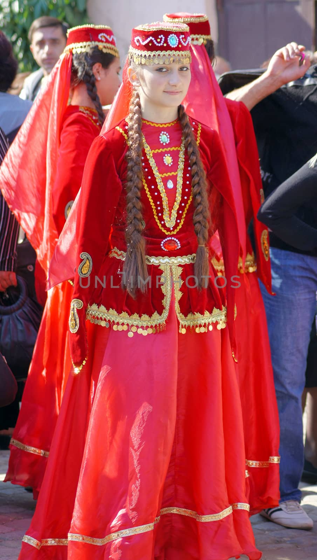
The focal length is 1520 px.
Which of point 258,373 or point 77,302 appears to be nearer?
point 77,302

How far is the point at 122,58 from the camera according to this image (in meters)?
15.0

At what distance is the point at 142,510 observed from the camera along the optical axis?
17.1 feet

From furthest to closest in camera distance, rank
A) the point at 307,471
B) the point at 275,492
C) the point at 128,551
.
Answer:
the point at 307,471 > the point at 275,492 > the point at 128,551

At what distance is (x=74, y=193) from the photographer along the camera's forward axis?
22.0 ft

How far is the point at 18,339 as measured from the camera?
7.63 metres

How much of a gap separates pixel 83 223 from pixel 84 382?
62 centimetres

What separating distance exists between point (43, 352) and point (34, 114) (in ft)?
3.73

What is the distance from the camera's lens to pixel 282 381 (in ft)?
23.2

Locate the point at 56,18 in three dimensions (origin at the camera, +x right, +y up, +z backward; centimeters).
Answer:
(-87, 225, -1311)

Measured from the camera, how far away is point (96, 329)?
5664mm

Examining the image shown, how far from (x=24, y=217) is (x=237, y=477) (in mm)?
1938

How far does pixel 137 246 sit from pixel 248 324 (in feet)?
5.04

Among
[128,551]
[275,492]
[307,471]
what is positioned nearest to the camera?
[128,551]

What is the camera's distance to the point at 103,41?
24.1 ft

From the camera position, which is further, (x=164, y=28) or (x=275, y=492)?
(x=275, y=492)

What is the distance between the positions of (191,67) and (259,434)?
5.45 ft

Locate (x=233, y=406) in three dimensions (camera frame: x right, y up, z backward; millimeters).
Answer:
(284, -478, -5758)

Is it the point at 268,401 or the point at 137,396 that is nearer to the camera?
the point at 137,396

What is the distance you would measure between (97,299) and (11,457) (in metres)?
1.67

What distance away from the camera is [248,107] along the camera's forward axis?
7125 mm

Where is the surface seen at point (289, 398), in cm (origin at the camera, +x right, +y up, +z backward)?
(61, -55, -707)

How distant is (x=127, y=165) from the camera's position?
5.46m
